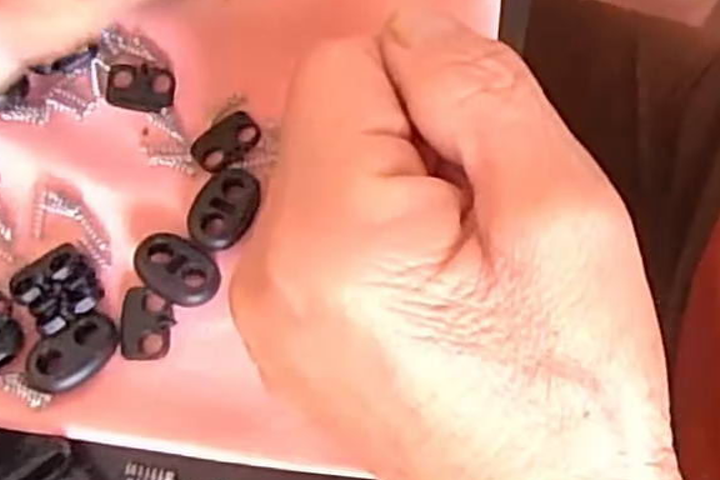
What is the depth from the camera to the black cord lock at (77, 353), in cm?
19.3
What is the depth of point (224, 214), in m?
0.205
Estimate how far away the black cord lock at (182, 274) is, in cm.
20.2
